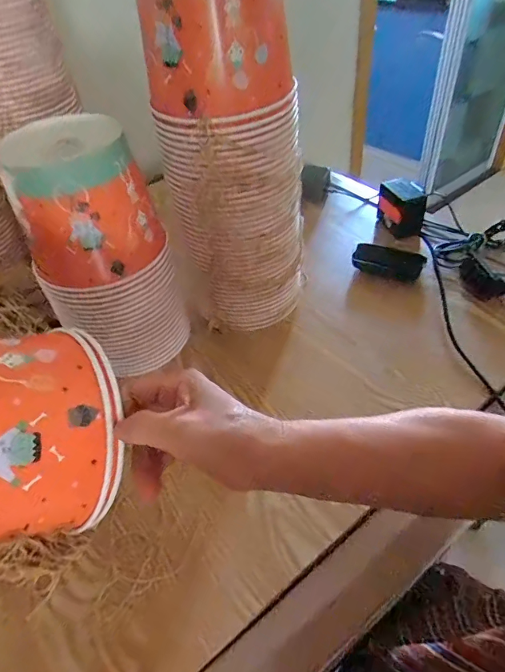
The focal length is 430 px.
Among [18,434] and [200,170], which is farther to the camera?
[200,170]

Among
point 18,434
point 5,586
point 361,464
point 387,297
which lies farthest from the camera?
point 387,297

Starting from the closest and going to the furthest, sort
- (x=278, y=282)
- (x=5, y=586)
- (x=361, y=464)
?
1. (x=361, y=464)
2. (x=5, y=586)
3. (x=278, y=282)

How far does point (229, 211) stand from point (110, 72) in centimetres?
53.2

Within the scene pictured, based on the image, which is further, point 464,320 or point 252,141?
point 464,320

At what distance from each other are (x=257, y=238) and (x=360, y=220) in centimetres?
36.5

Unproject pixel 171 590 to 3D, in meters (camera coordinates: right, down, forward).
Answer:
(-0.075, 0.237, 0.402)

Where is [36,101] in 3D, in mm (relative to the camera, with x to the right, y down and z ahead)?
(-313, -341, 627)

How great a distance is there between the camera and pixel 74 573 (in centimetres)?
41.1

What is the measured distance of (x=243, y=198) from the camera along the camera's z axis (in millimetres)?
476

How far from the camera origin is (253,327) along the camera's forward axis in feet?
2.013

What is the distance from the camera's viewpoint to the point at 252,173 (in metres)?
0.459

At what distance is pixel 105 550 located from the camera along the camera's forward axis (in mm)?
421

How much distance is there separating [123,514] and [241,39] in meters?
0.464

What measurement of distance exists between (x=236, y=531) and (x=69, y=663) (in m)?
0.174

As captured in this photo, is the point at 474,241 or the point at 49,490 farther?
the point at 474,241

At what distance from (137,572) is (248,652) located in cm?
12.3

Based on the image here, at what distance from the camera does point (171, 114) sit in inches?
17.24

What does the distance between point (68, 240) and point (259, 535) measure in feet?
1.151

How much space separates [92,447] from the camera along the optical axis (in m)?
0.297

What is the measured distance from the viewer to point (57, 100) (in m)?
0.645

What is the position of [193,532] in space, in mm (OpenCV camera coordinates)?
(-58, 194, 426)

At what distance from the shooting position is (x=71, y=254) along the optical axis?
1.476 ft
